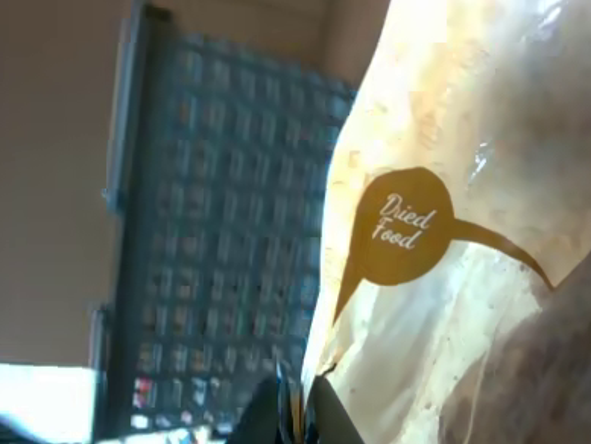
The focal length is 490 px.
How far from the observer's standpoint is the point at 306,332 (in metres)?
0.490

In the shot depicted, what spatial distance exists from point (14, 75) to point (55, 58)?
0.068m

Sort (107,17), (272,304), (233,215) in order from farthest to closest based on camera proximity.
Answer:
1. (107,17)
2. (272,304)
3. (233,215)

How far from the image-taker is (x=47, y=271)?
2.799ft

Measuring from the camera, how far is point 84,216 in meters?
0.841

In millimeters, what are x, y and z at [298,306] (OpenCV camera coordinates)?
(3, 82, 479)

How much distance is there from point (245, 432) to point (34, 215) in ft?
2.854

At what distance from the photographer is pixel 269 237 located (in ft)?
1.477

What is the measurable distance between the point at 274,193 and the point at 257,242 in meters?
0.047

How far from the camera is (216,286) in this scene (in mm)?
446

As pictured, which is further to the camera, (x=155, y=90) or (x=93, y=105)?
(x=93, y=105)

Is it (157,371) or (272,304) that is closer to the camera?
(157,371)

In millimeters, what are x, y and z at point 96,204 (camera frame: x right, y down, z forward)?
(-339, -30, 838)

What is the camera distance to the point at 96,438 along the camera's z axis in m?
0.417

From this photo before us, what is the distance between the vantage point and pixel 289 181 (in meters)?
0.442

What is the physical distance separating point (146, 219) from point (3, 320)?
632 millimetres

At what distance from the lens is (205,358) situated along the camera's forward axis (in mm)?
460
